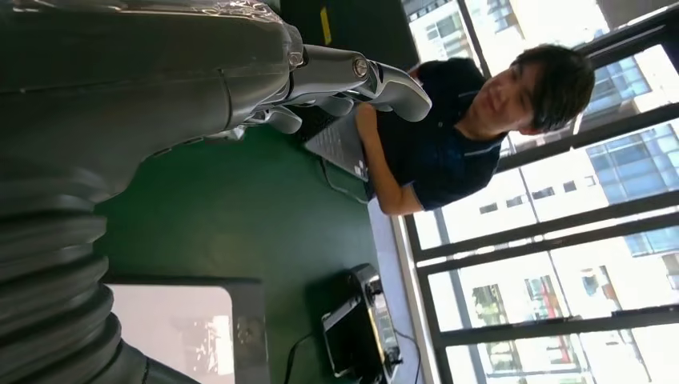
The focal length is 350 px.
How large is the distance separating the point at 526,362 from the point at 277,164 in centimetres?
323.1

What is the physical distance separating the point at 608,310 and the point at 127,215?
3413 millimetres

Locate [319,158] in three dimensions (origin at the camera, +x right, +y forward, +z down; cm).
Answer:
(-4.4, 67.0, -7.2)

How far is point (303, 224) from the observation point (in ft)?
1.805

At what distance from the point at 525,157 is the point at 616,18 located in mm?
1268

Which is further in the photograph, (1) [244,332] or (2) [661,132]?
(2) [661,132]

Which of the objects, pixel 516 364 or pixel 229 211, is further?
pixel 516 364

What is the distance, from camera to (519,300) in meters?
3.029

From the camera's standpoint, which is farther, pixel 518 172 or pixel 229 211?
pixel 518 172

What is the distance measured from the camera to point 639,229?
2.634 meters

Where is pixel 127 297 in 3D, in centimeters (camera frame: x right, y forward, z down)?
(-16.1, 25.7, 7.7)

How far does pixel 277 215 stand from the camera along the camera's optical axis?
1.634ft

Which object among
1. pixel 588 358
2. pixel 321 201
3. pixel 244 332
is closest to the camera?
pixel 244 332

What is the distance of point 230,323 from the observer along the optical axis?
333mm

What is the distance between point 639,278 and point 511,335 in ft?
3.484

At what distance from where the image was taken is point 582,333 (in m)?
2.731

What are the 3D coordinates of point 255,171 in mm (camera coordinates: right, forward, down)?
(-121, 486, -33)

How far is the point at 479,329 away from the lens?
3.136 meters

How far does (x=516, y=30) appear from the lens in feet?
10.454

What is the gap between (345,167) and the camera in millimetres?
740

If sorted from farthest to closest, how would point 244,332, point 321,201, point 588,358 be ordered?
point 588,358 > point 321,201 > point 244,332

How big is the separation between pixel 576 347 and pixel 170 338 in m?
3.357

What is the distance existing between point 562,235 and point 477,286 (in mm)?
856
